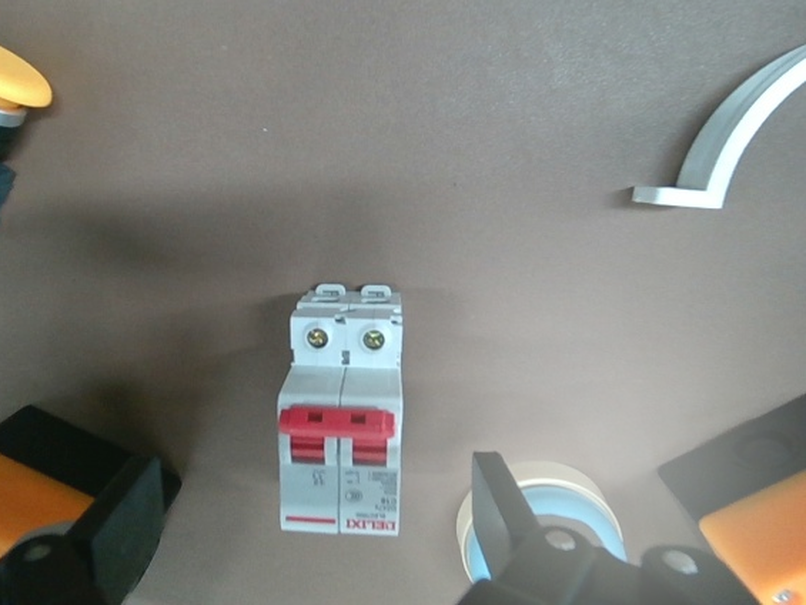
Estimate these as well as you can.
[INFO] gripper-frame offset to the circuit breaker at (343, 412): Right 0.8 centimetres, then up 2.0 centimetres, then back 0.9 centimetres.
